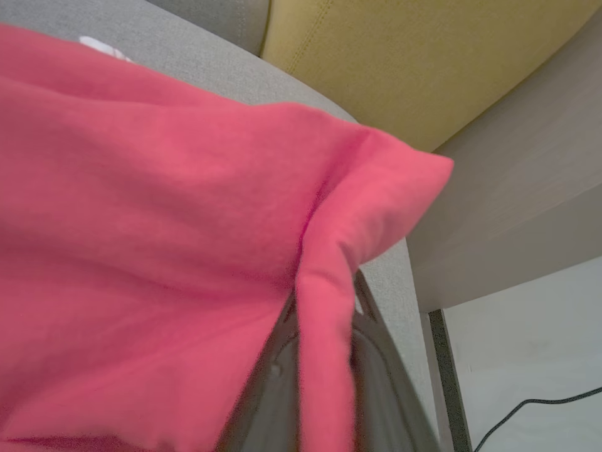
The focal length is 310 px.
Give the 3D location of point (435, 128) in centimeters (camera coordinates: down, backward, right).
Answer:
(-14.9, -46.8, 20.6)

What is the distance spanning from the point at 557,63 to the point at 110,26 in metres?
0.48

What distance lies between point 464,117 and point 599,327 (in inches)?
15.42

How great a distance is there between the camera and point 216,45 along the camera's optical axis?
30.8 cm

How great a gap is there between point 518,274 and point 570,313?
0.10 metres

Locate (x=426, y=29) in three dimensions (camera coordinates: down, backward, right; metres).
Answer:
(-0.222, -0.353, 0.142)

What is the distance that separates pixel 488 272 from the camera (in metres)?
0.51

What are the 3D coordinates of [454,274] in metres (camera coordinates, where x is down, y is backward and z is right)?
(0.087, -0.529, 0.276)

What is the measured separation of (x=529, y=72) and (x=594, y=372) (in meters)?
0.46

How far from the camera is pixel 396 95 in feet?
1.38

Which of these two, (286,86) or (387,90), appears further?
(387,90)

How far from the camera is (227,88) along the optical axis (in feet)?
0.90

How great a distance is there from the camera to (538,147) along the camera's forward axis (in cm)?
36.9

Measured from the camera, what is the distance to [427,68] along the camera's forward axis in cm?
39.0

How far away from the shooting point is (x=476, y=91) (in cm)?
41.4

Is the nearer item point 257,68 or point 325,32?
point 257,68

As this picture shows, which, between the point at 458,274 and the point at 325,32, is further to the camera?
the point at 458,274

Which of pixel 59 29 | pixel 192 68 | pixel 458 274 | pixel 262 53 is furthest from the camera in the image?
pixel 458 274

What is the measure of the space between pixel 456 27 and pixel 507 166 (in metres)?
0.18

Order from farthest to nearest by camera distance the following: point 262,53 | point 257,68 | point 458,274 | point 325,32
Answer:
1. point 458,274
2. point 262,53
3. point 325,32
4. point 257,68

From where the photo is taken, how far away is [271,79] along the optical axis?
328 millimetres

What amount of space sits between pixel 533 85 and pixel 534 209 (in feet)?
0.55

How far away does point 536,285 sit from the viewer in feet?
1.72
